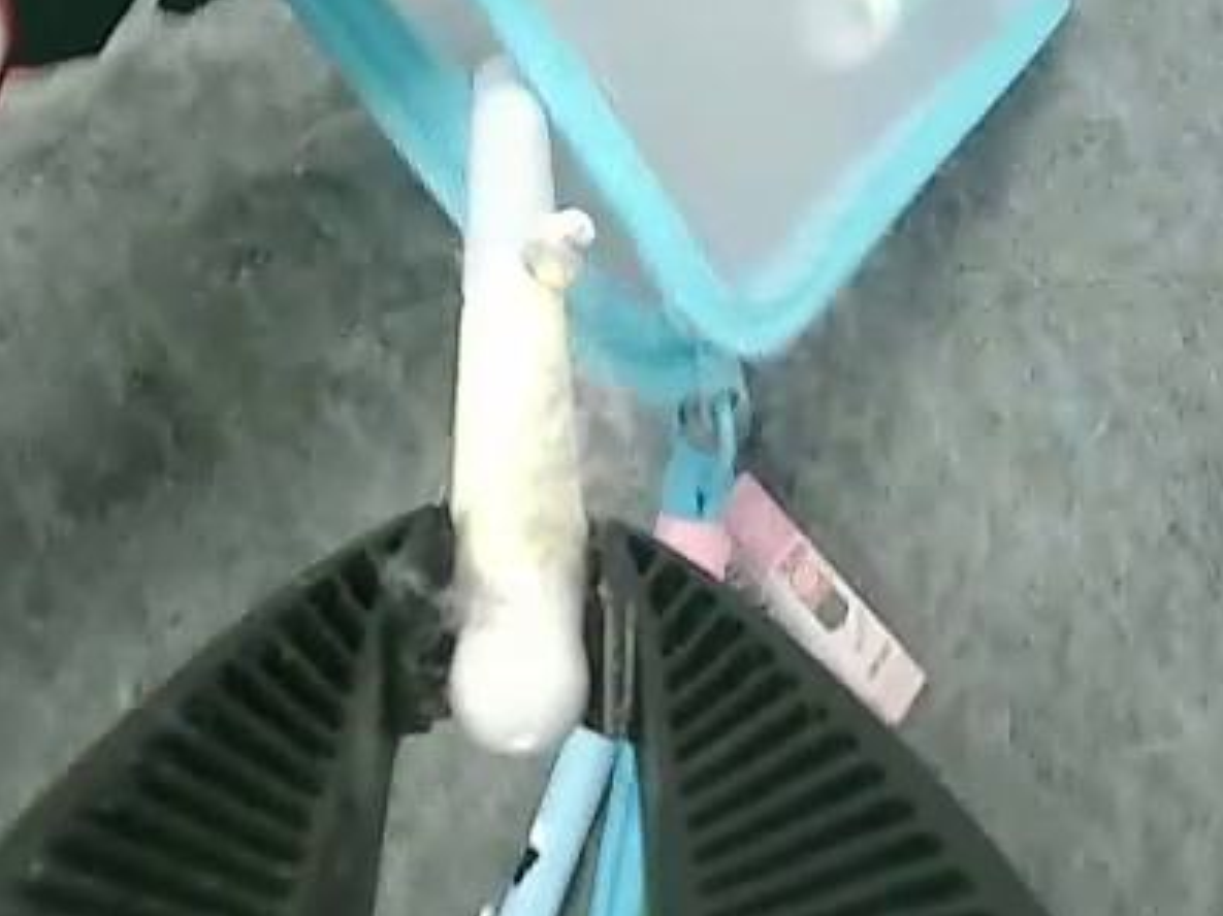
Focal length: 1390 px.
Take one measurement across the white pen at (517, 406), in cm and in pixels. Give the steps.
Physical size ≈ 1.3 cm
Edge pixels: (457, 406), (575, 407)
Size in pixels = √((575 − 457)² + (407 − 406)²) = 118 px
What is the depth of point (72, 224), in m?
0.297
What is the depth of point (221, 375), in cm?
29.4
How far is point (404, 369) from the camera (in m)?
0.304
